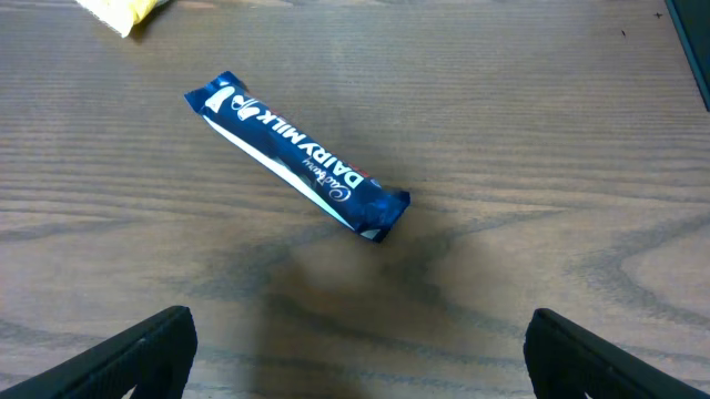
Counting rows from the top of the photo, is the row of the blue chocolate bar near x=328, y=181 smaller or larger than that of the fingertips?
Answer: smaller
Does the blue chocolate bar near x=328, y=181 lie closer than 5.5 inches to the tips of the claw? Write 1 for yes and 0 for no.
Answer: 1
